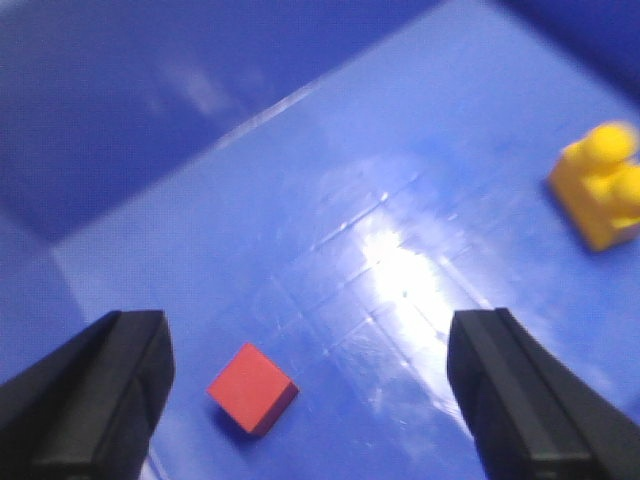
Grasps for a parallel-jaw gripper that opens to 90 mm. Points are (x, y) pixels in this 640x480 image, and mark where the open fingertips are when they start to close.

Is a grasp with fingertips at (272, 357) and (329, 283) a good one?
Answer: No

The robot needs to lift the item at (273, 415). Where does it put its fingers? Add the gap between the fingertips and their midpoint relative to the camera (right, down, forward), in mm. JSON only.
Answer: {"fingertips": [[223, 347], [308, 436]], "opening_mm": 73, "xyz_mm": [-25, 99, 287]}

